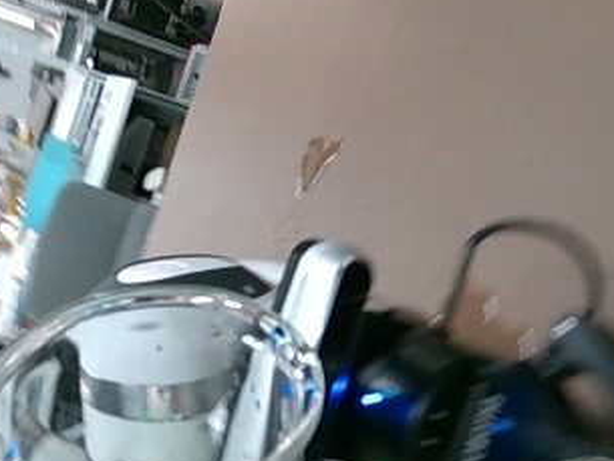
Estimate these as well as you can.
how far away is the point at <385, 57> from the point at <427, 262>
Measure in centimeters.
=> about 26.3 centimeters
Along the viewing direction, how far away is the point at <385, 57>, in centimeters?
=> about 79.8 centimeters
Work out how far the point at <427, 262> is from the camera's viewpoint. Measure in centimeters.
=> about 62.9 centimeters
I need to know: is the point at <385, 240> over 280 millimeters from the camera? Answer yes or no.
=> yes
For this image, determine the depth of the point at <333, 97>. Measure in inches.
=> about 34.8 inches
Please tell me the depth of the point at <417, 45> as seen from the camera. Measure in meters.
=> about 0.743 meters
